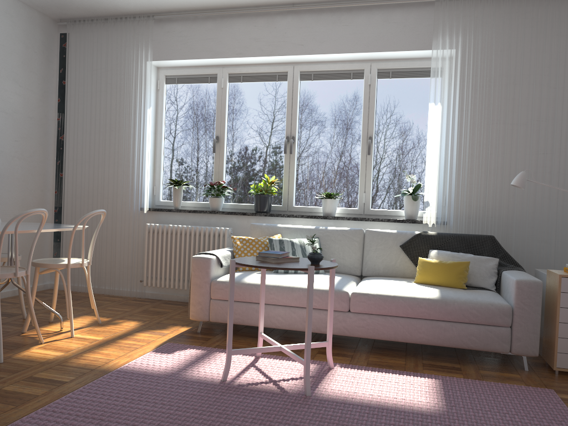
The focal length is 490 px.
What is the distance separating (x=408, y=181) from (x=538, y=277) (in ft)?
4.60

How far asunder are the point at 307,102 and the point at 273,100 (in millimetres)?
354

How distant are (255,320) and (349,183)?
184 centimetres

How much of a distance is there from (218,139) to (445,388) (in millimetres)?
3341

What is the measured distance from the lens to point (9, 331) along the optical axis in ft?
11.8

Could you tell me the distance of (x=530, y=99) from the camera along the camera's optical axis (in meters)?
4.09

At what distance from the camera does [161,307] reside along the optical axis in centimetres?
466

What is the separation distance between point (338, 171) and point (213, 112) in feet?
4.84

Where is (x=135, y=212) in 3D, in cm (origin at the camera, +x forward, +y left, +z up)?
(504, 152, 9)

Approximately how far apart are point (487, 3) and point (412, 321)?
2.77 m

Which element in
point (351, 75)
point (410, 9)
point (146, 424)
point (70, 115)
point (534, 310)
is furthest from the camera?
point (70, 115)

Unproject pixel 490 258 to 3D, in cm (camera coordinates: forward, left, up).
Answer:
(373, -157, -28)

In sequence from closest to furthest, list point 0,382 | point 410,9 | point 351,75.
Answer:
point 0,382
point 410,9
point 351,75

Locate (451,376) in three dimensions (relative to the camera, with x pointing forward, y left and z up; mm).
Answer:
(3010, -1023, -950)

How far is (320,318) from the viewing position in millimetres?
3479

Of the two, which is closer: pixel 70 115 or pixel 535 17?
pixel 535 17

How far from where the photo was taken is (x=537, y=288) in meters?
3.12

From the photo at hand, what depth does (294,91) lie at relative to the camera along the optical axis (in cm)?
490

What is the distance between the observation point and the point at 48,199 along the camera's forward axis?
5.33 m

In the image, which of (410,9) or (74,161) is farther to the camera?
(74,161)

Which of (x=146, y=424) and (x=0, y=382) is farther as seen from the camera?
(x=0, y=382)

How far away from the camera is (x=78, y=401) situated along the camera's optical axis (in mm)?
2372

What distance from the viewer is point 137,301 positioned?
4.91 m
